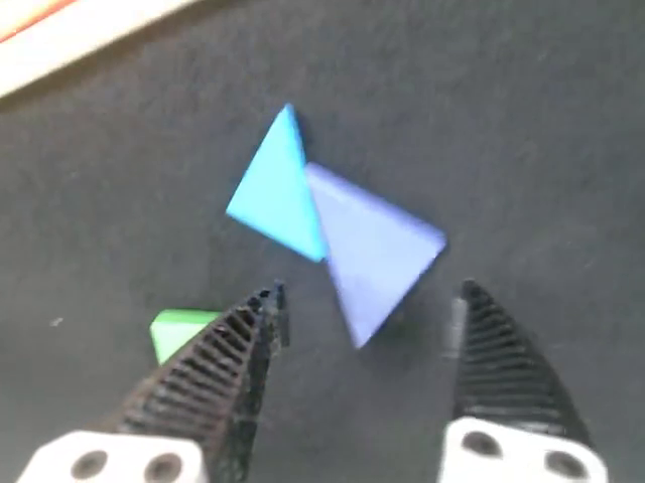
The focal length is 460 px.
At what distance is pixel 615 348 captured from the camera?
16.8cm

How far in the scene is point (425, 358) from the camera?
17.7 centimetres

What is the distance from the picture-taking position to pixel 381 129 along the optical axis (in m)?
0.135

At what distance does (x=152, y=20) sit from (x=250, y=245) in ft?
0.242

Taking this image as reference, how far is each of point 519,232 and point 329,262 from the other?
0.063m

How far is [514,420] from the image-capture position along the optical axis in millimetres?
82

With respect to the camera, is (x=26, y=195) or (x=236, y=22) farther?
(x=26, y=195)

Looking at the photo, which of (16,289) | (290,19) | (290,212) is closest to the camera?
(290,19)

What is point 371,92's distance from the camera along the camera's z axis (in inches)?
5.14

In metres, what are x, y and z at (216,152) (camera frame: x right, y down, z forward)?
(-0.031, -0.026, 0.143)

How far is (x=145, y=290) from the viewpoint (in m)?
0.171

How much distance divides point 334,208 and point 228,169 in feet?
0.118

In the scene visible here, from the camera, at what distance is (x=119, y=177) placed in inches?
5.89

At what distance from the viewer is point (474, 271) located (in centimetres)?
15.7

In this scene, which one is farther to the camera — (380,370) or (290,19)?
(380,370)

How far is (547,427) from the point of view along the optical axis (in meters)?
0.080

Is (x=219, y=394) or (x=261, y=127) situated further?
(x=261, y=127)

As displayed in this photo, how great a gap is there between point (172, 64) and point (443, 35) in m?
0.076

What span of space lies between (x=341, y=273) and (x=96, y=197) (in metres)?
0.086

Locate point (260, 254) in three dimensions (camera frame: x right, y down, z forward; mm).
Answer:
(-20, 7, 160)

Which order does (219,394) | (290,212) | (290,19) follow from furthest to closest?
(290,212) → (290,19) → (219,394)

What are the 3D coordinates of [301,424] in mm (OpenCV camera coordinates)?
(-7, 83, 200)

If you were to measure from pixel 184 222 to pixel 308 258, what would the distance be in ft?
0.145
